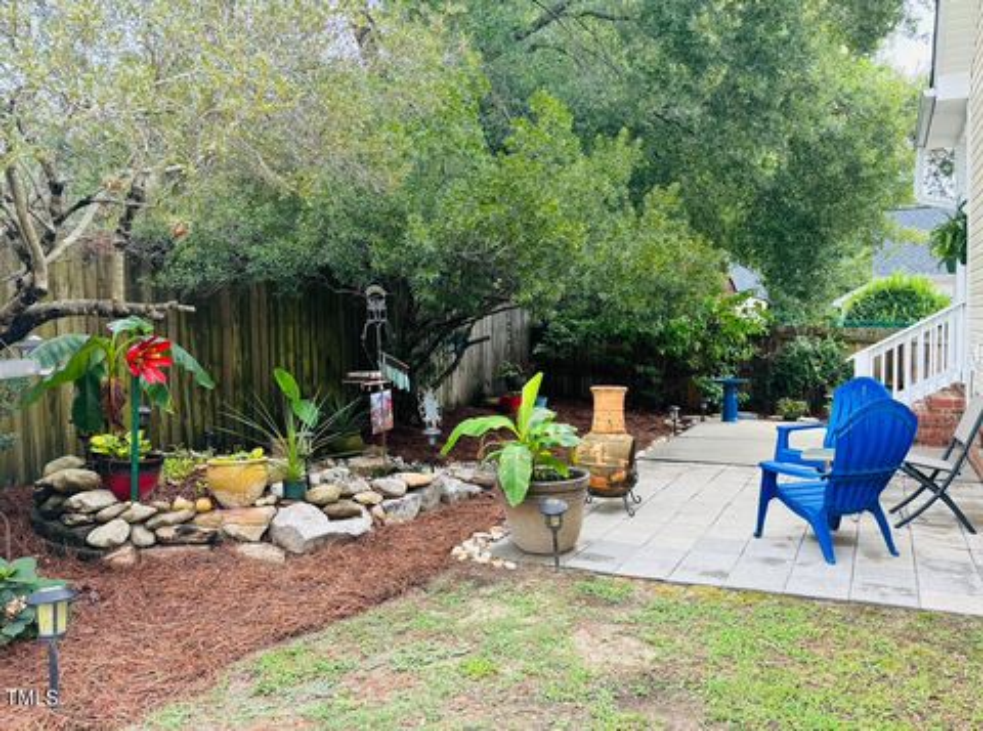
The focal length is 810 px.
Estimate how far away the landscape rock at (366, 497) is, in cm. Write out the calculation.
Edge pixels: (352, 497), (383, 498)
Actual size ≈ 21.3 cm
Size in the image = √((383 − 352)² + (498 − 497)²) = 31 px
Distance from the camera = focal length × actual size ÷ size in the image = 810 × 21.3 ÷ 31 = 556.5 cm
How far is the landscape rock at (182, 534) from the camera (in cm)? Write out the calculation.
Edge pixels: (154, 534), (219, 534)
Actual size ≈ 37.4 cm
Size in the image = 219 − 154 = 65 px
Distance from the camera = focal length × actual size ÷ size in the image = 810 × 37.4 ÷ 65 = 466.1 cm
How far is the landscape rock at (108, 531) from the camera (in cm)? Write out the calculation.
Edge pixels: (87, 544), (130, 526)
Actual size ≈ 26.3 cm
Size in the image = √((130 − 87)² + (544 − 526)²) = 47 px
Distance from the camera = focal length × actual size ÷ size in the image = 810 × 26.3 ÷ 47 = 453.3 cm
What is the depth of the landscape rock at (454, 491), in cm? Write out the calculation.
Edge pixels: (434, 480), (478, 495)
Actual size ≈ 35.3 cm
Size in the image = √((478 − 434)² + (495 − 480)²) = 46 px
Distance from the camera = focal length × actual size ÷ size in the image = 810 × 35.3 ÷ 46 = 621.6 cm
